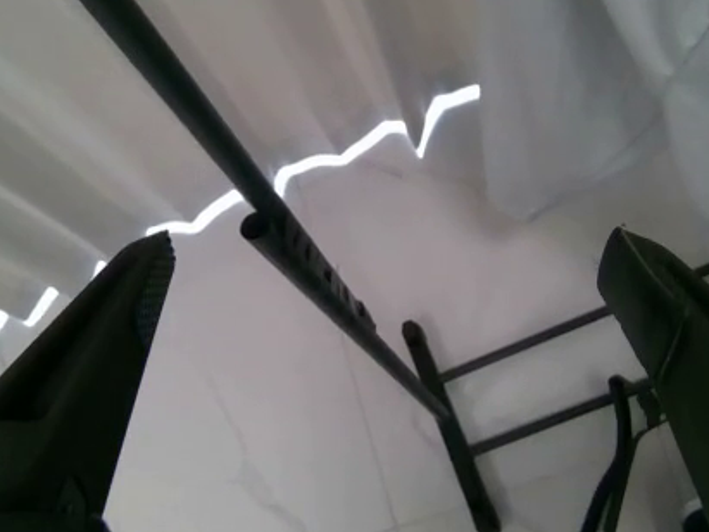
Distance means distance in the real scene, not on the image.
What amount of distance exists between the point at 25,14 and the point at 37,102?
0.181 metres

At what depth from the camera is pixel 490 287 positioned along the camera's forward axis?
113.7 cm

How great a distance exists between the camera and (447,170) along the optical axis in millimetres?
1285

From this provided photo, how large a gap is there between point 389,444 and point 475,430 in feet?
0.534

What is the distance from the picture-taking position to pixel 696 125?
0.481 meters

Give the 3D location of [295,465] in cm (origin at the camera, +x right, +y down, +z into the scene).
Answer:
(-11.5, 39.1, 109.4)

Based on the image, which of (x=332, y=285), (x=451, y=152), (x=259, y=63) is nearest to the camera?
(x=332, y=285)

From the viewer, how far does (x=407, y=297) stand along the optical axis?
1.181 m

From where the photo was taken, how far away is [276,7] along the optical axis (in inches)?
39.61

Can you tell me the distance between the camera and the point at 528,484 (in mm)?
961

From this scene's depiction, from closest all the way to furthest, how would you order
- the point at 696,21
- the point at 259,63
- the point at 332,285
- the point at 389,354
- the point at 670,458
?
1. the point at 696,21
2. the point at 332,285
3. the point at 389,354
4. the point at 670,458
5. the point at 259,63

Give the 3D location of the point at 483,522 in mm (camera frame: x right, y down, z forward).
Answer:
(216, 429, 938)

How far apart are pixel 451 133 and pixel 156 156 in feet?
2.202

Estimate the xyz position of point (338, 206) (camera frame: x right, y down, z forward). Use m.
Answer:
(-0.037, -0.141, 1.336)

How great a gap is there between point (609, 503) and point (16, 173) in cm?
124.2

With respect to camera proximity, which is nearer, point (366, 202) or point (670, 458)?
point (670, 458)

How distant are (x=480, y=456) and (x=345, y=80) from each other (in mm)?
807

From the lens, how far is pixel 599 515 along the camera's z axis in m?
0.910

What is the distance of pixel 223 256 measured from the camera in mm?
1361

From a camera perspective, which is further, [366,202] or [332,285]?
[366,202]

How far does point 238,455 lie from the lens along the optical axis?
113.9 cm

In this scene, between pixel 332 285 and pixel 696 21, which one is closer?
pixel 696 21

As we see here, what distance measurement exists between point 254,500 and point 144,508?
252mm
